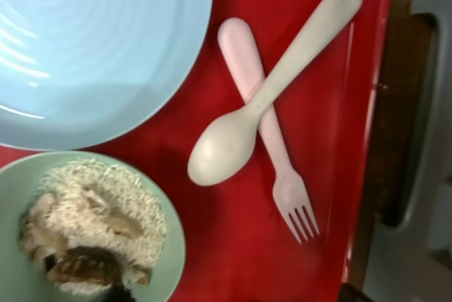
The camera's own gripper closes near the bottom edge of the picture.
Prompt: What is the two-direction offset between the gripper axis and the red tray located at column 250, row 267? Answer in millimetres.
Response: 13 to the right, 101 down

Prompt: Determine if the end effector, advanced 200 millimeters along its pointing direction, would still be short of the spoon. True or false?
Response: false

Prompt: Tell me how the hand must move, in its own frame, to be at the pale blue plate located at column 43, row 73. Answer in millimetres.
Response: 112 to the left, 45 up, 130 forward

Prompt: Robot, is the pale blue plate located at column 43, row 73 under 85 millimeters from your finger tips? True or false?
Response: false

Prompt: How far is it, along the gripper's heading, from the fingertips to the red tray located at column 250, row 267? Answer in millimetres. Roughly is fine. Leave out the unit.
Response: 133

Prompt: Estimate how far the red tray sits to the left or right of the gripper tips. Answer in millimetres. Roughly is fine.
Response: 13 to the right

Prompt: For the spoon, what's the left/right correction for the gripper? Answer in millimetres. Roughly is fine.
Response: 6 to the left

